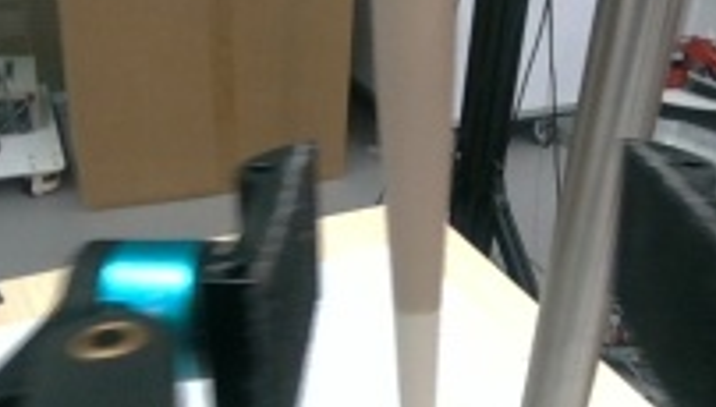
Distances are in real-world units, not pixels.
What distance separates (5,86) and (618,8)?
233.7 cm

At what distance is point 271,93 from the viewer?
2.07 m

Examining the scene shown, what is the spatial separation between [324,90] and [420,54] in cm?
199.9

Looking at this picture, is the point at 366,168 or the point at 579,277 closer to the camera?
the point at 579,277

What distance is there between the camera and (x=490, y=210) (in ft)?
5.32

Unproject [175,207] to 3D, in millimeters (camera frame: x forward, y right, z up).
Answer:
(2097, -487, -8)

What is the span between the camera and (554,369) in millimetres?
222

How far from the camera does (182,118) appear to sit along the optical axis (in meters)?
2.02

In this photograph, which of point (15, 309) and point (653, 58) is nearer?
point (653, 58)

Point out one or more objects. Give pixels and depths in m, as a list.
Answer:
- hanging handle (412, 54): 0.153 m

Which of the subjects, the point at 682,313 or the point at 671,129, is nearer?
the point at 682,313

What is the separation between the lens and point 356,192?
2.22 meters

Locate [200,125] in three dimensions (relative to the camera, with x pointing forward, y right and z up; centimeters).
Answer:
(204.0, -41.1, 20.6)

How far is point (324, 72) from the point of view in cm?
210.8

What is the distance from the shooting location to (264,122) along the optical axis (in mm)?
2103

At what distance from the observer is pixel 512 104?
156.0 cm

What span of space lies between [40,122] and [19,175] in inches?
10.87

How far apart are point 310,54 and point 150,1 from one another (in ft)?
1.43
